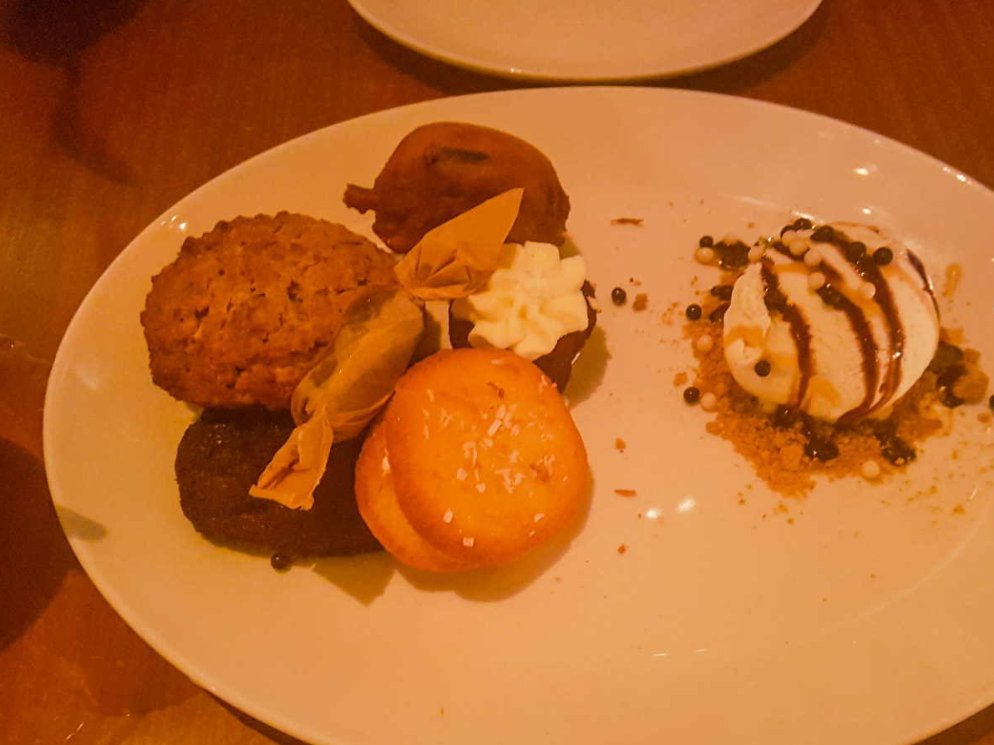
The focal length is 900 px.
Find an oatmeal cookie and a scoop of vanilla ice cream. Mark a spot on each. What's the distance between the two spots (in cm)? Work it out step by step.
Oatmeal cookie: at (256, 306), depth: about 24.0 cm
Scoop of vanilla ice cream: at (832, 324), depth: about 27.5 cm
Offset across the image: about 16.3 cm
Depth offset = 27.5 - 24.0 = 3.5 cm
Distance = sqrt(offset across the image^2 + depth offset^2) = sqrt(16.3^2 + 3.5^2) = 16.7 cm
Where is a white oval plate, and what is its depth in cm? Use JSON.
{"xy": [693, 534], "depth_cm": 25.9}
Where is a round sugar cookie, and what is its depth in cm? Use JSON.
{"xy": [483, 454], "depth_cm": 23.9}
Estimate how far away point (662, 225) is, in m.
0.322
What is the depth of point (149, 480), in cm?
25.5
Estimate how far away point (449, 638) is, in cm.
23.8
